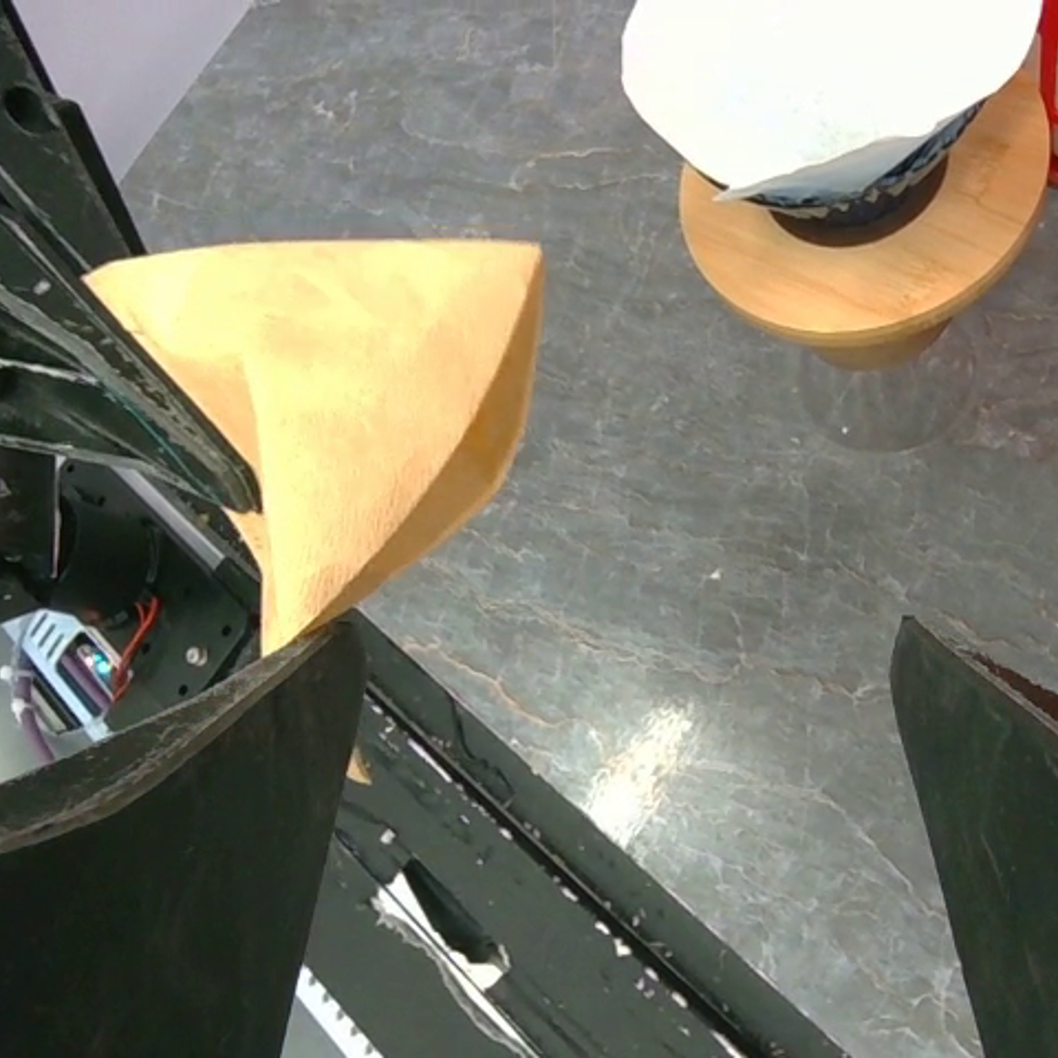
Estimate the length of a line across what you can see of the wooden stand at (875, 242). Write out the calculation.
Physical size ≈ 10.4 cm
Opposite edges: (713, 288), (1042, 195)
Size in the image = √((1042 - 713)² + (288 - 195)²) = 342 px
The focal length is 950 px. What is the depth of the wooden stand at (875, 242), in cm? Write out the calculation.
Distance = focal length × physical size / size in the image = 950 × 10.4 / 342 = 28.9 cm
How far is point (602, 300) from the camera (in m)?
0.506
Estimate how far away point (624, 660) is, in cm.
44.6
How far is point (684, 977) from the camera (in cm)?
40.3
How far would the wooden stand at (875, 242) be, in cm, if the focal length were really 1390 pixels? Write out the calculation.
Distance = focal length × physical size / size in the image = 1390 × 10.4 / 342 = 42.3 cm
